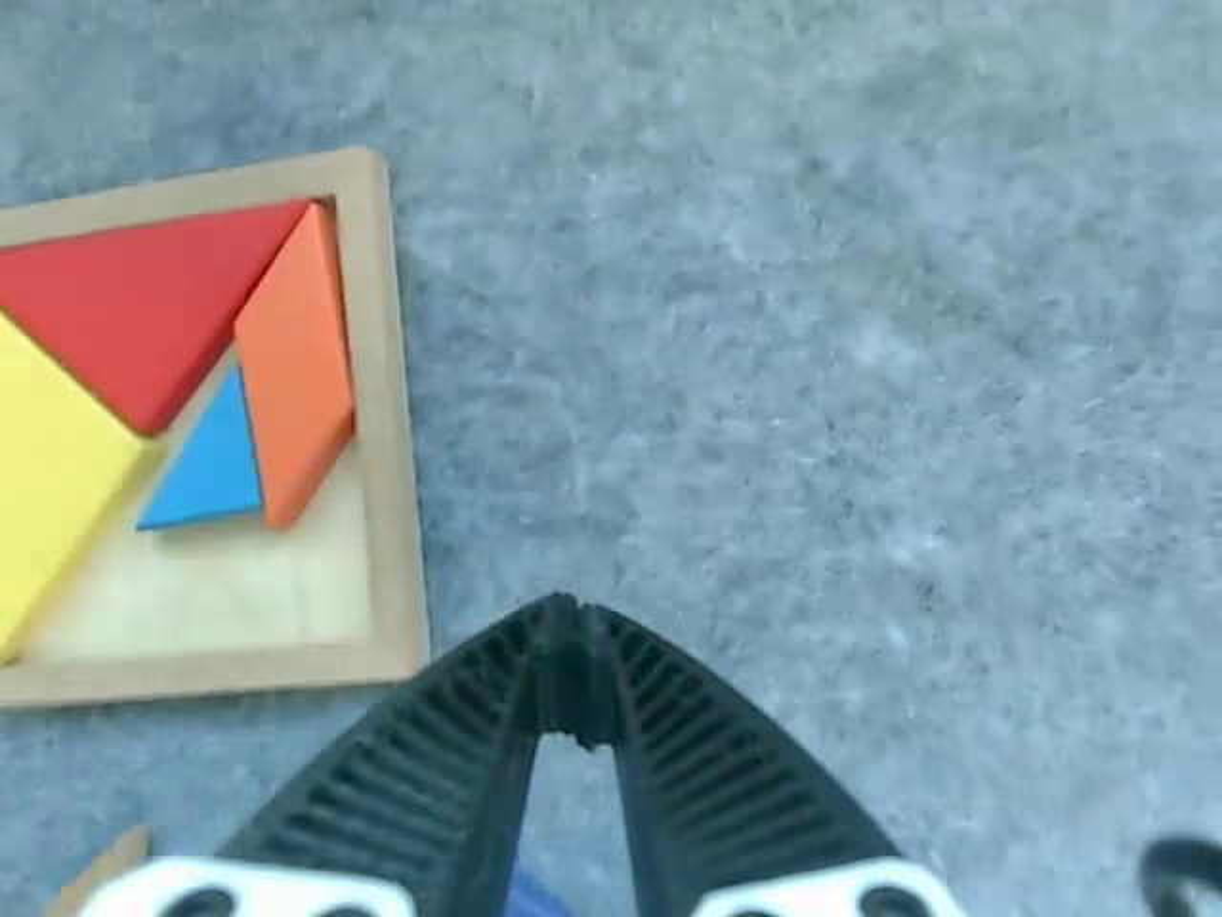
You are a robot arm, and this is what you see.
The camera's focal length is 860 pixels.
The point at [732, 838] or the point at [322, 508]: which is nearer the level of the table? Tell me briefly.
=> The point at [322, 508] is lower.
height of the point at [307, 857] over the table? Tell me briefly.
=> It's 11 centimeters up.
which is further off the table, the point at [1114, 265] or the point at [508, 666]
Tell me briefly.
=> The point at [508, 666] is higher.
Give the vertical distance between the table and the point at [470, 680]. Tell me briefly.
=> Its height is 9 centimeters.
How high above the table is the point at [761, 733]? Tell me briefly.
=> Its height is 9 centimeters.
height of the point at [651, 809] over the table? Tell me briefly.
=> Its height is 10 centimeters.
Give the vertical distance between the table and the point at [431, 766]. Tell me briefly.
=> It's 10 centimeters up.
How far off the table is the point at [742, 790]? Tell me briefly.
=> It's 9 centimeters up.
